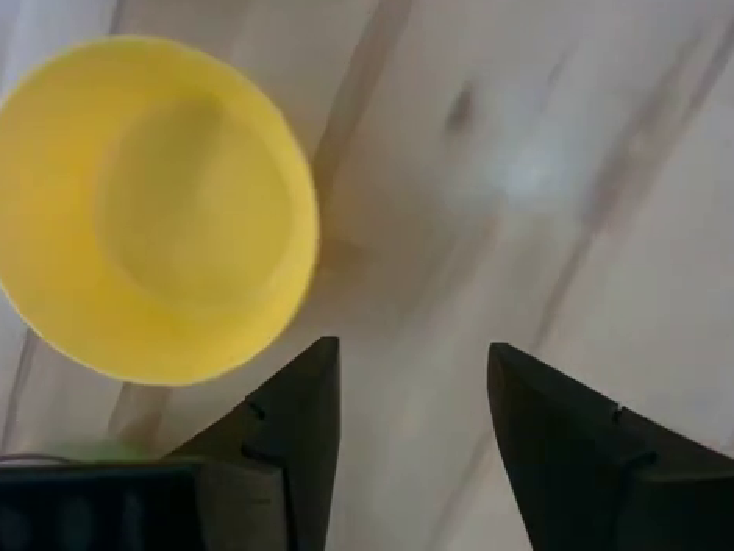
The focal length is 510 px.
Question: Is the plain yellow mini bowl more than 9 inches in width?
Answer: nope

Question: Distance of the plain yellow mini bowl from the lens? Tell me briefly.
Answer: Around 8.6 inches.

